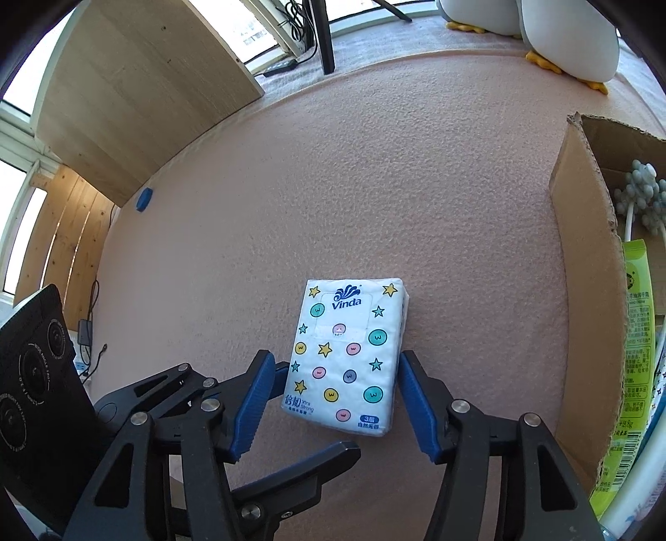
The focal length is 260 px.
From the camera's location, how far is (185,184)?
30.9cm

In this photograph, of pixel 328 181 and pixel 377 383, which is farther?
pixel 328 181

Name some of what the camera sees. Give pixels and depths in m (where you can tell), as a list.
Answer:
- green packet [636, 354]
- tissue pack [351, 358]: 0.115 m

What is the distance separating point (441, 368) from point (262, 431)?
130 mm

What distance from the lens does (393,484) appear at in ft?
0.38

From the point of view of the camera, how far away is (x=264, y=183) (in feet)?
0.72

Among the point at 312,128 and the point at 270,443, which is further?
the point at 312,128

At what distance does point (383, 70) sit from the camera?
200 millimetres

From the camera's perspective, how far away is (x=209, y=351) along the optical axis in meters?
0.20

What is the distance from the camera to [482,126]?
141 mm

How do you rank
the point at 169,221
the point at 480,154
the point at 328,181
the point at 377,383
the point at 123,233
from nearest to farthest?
the point at 377,383
the point at 480,154
the point at 328,181
the point at 169,221
the point at 123,233

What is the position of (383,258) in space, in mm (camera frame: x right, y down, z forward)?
(30, -18, 153)

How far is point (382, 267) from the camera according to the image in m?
0.15

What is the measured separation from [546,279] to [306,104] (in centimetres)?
28.0

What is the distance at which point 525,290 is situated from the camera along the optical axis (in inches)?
4.40

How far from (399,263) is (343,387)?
0.256 feet

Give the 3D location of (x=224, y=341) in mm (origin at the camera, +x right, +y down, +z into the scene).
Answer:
(-91, 43, 195)

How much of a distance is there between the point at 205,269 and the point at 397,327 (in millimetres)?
198
